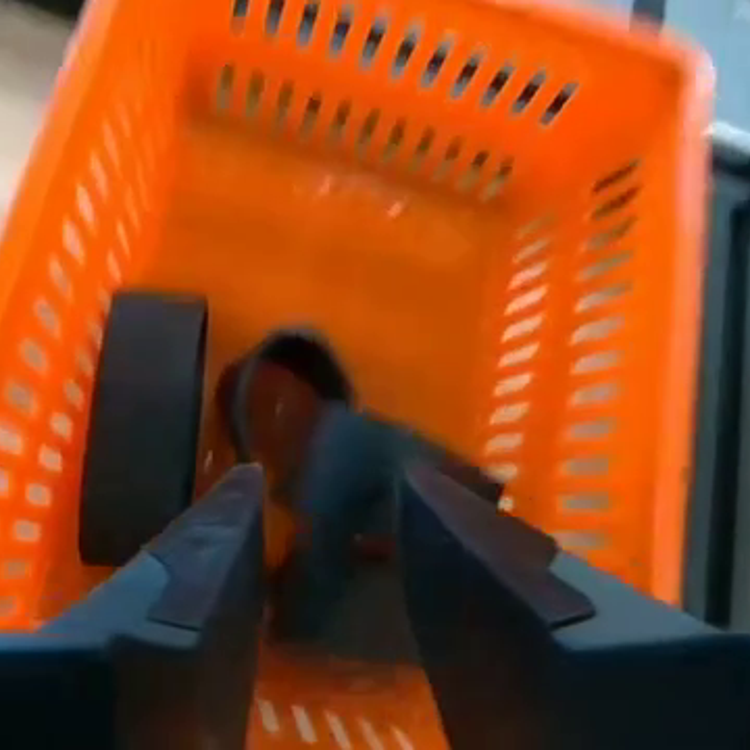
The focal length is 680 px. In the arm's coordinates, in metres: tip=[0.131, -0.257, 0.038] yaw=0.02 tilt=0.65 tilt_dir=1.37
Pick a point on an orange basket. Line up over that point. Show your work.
Orange basket: at (398, 169)
Spot straight below the gripper: (326, 495)
Offset right in the picture ≈ 0.027 m
Offset up in the picture ≈ 0.083 m
Picture right, in the arm's axes = (cos(yaw), sin(yaw)) = (cos(0.02), sin(0.02)) = (1.000, 0.020)
Picture up, in the arm's axes = (-sin(yaw), cos(yaw)) = (-0.020, 1.000)
Move = offset right × picture right + offset up × picture up = 0.027 × (1.000, 0.020) + 0.083 × (-0.020, 1.000) = (0.025, 0.084) m
New position = tip + move = (0.131, -0.257) + (0.025, 0.084) = (0.156, -0.173) m
Distance to move = √(0.025² + 0.084²) = 0.088 m
Lined up before moving (within 0.02 m)? 0.088 ≥ 0.02, so no
